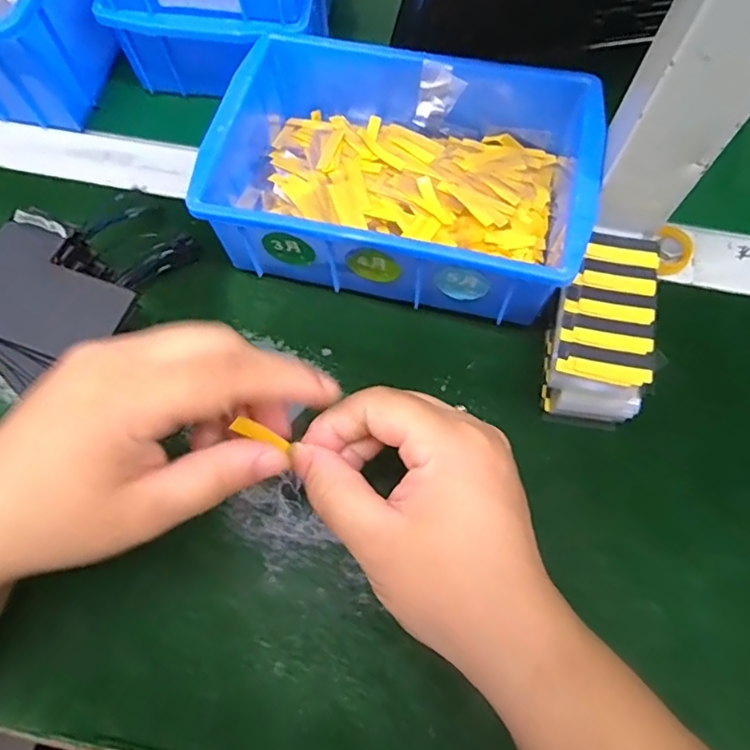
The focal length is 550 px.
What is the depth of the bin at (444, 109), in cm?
31.6
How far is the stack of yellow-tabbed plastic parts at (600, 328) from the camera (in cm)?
29.3
